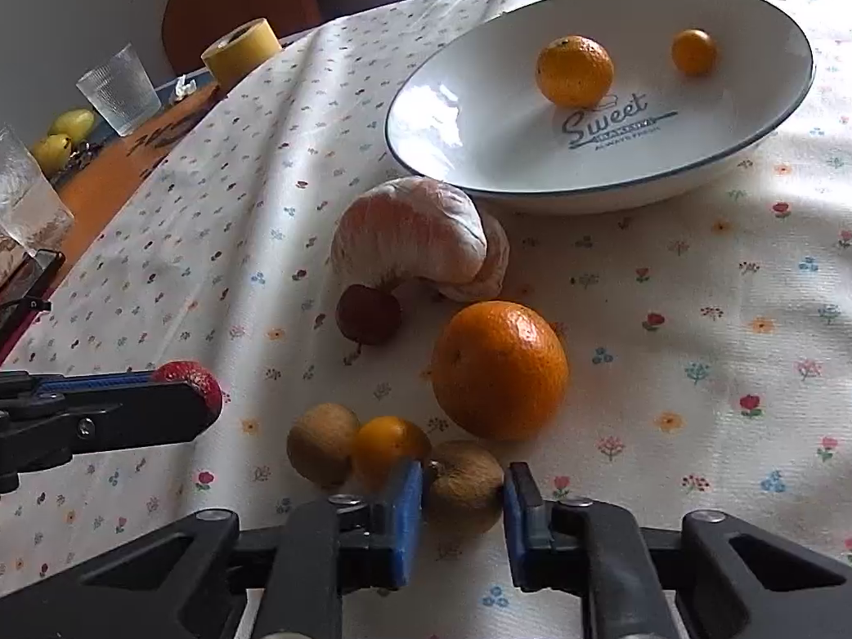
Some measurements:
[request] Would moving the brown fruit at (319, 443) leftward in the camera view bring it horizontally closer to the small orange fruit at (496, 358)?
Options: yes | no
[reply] no
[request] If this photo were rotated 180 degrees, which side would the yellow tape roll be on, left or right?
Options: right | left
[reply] right
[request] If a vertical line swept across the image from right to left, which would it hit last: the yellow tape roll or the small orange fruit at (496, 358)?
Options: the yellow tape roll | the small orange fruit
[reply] the yellow tape roll
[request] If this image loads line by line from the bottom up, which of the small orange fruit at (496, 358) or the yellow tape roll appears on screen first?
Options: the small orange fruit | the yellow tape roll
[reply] the small orange fruit
